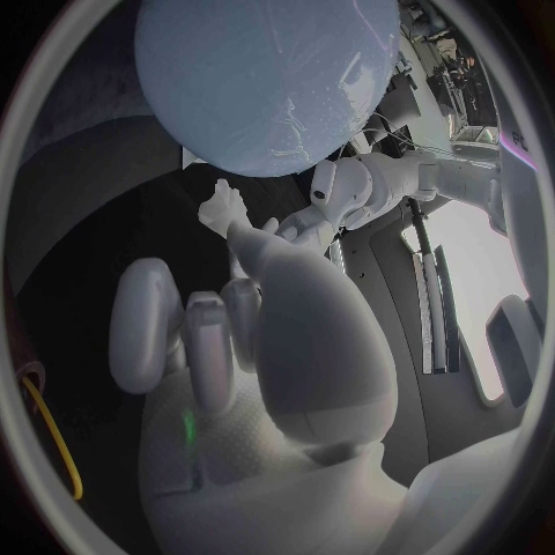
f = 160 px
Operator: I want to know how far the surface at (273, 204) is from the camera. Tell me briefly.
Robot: The depth is 1.46 metres.
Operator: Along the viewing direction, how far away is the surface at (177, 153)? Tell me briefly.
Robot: Estimated at 0.25 metres.
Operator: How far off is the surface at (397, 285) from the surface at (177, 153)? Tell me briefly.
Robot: approx 1.96 metres
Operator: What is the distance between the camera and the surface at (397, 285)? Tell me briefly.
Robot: Its depth is about 1.39 metres.
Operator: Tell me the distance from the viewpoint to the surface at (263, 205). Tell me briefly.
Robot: Its depth is about 1.29 metres.
